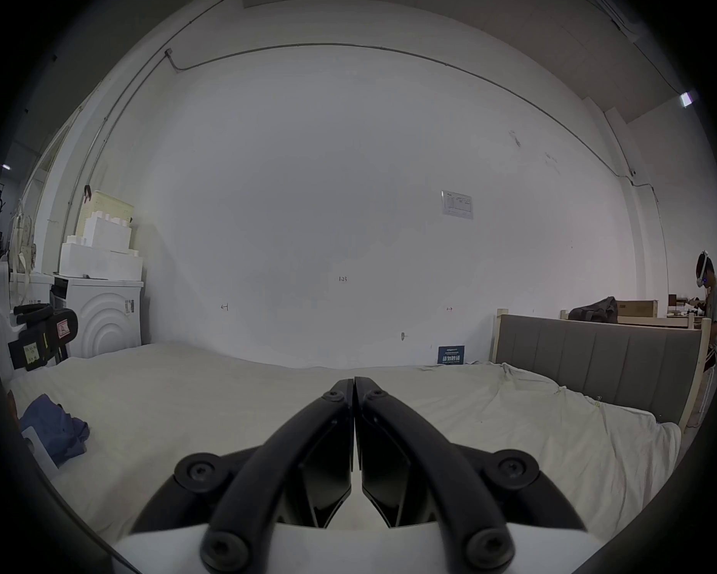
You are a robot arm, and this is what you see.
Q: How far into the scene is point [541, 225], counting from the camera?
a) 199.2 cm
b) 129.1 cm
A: b) 129.1 cm
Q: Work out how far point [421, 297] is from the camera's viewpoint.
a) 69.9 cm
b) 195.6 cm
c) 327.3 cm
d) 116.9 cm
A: d) 116.9 cm
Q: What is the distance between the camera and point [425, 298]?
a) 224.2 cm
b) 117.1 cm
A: b) 117.1 cm
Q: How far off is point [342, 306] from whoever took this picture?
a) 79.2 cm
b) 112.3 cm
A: b) 112.3 cm
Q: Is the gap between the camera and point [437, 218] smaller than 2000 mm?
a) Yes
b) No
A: a) Yes
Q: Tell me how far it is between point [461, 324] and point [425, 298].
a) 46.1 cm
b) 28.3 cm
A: b) 28.3 cm
